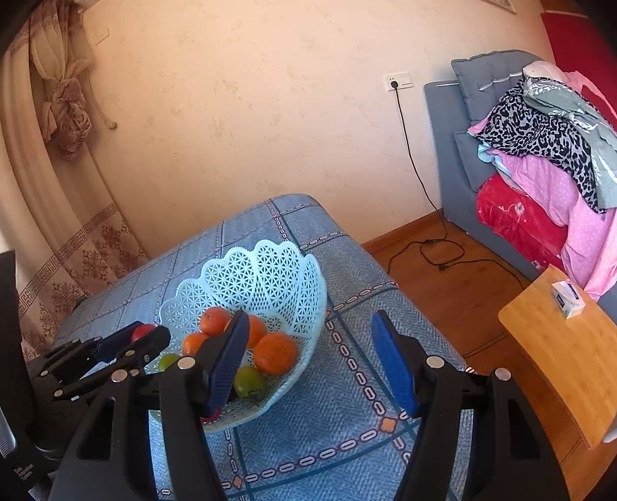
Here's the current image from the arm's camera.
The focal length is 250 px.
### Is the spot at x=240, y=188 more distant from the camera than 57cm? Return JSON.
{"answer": true}

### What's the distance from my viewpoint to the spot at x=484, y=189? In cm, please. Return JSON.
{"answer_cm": 98.7}

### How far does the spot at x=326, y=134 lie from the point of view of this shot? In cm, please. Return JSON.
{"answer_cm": 106.1}

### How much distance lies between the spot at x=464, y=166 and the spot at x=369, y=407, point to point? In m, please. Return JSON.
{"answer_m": 1.307}

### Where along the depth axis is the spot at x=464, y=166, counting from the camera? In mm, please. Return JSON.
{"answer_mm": 1038}

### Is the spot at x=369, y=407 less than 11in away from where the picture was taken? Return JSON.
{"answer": true}

